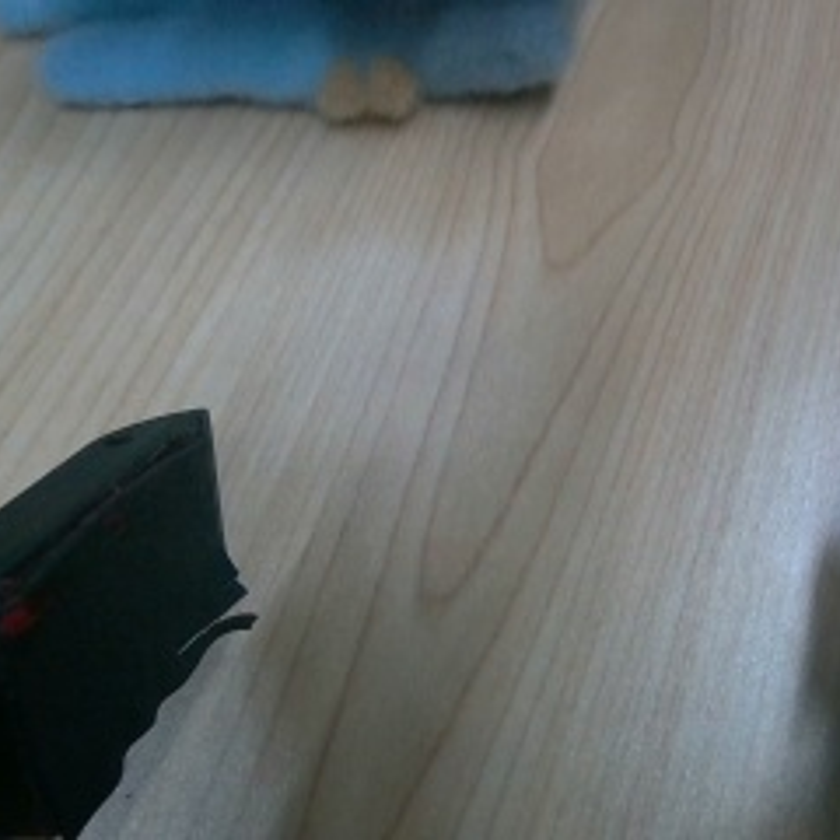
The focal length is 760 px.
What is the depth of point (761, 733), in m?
0.096
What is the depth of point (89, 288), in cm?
13.0
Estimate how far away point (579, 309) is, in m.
0.124
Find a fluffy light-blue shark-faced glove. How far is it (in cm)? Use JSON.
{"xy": [351, 57], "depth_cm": 13.8}
